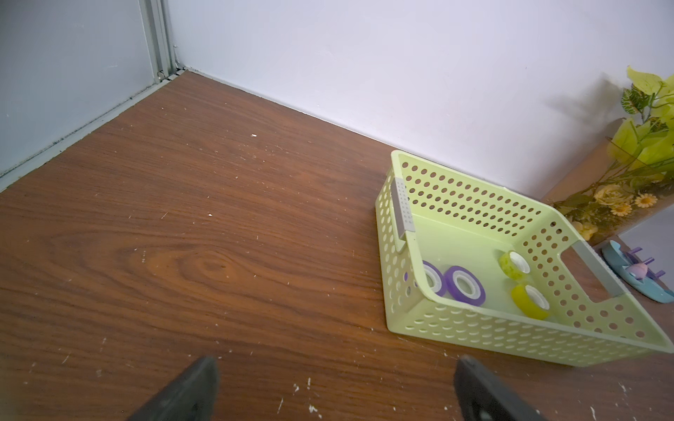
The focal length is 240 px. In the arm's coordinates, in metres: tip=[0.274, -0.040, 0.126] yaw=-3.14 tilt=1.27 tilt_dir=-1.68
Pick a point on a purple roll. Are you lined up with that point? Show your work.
Purple roll: pixel (464, 287)
Spot straight below the gripper: (285, 412)
Error right in the picture: about 0.210 m
Error up in the picture: about 0.132 m
Picture right, in the arm's axes = (cos(yaw), sin(yaw)) = (cos(-3.14), sin(-3.14)) = (-1.000, -0.002)
Picture up, in the arm's axes = (-sin(yaw), cos(yaw)) = (0.002, -1.000)
Move = error right * picture right + error up * picture up = 0.210 * (-1.000, -0.002) + 0.132 * (0.002, -1.000) = (-0.210, -0.132) m
Goal = tip + move = (0.274, -0.040) + (-0.210, -0.132) = (0.064, -0.172) m
Distance to move = sqrt((-0.210)^2 + (-0.132)^2) = 0.248 m
Lined up (within 0.02 m)? 0.248 >= 0.02, so no
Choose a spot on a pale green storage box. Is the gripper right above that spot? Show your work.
Pale green storage box: pixel (464, 220)
Spot straight below the gripper: (285, 412)
Error right in the picture: about 0.253 m
Error up in the picture: about 0.250 m
Picture right, in the arm's axes = (cos(yaw), sin(yaw)) = (cos(-3.14), sin(-3.14)) = (-1.000, -0.002)
Picture up, in the arm's axes = (-sin(yaw), cos(yaw)) = (0.002, -1.000)
Move = error right * picture right + error up * picture up = 0.253 * (-1.000, -0.002) + 0.250 * (0.002, -1.000) = (-0.253, -0.251) m
Goal = tip + move = (0.274, -0.040) + (-0.253, -0.251) = (0.021, -0.291) m
Distance to move = sqrt((-0.253)^2 + (-0.251)^2) = 0.356 m
Lined up (within 0.02 m)? 0.356 >= 0.02, so no
